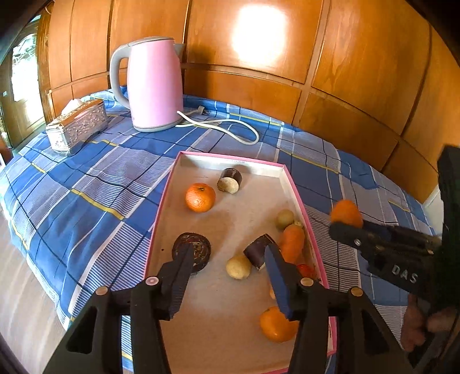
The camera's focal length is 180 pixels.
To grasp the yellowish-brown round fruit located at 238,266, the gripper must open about 2.6 centimetres.
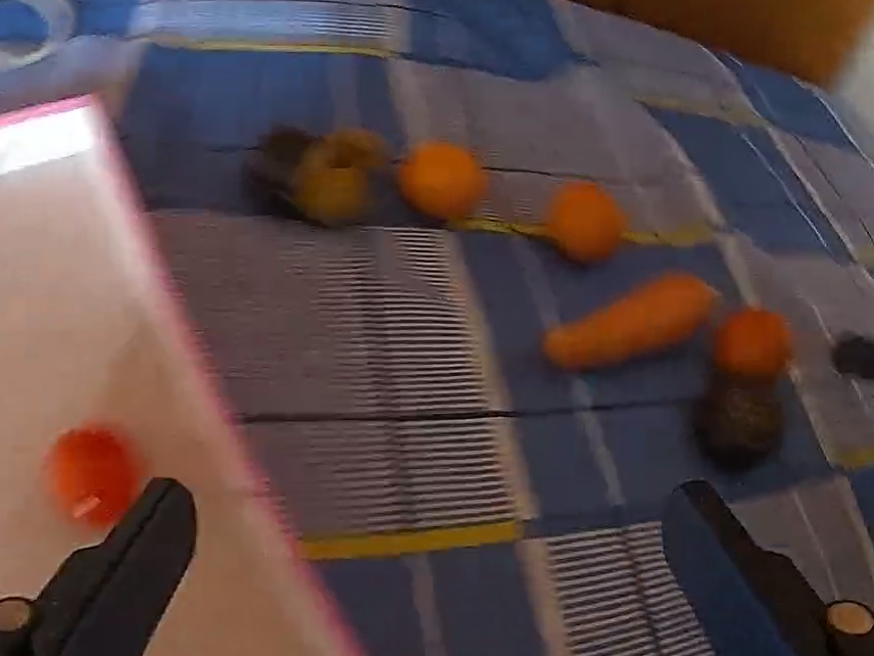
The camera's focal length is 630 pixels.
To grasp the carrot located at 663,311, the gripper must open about 2.7 centimetres.
